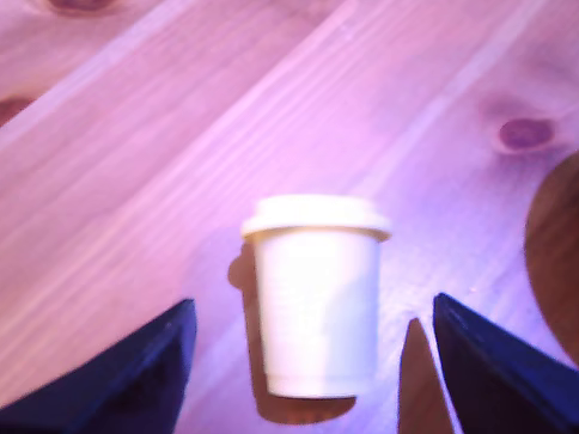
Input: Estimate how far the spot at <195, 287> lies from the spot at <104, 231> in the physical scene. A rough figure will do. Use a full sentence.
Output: A string stretched from the spot at <104, 231> to the spot at <195, 287> would measure 3 centimeters.
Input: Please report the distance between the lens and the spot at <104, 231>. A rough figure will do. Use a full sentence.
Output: From the lens, the spot at <104, 231> is about 15 centimeters away.
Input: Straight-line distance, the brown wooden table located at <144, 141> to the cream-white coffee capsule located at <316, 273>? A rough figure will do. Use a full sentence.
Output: In the real scene, the brown wooden table located at <144, 141> and the cream-white coffee capsule located at <316, 273> are separated by 7 centimeters, point to point.
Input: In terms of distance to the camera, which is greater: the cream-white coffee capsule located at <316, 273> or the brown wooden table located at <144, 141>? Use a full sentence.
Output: From the camera's viewpoint, the farther of the cream-white coffee capsule located at <316, 273> and the brown wooden table located at <144, 141> is the brown wooden table.
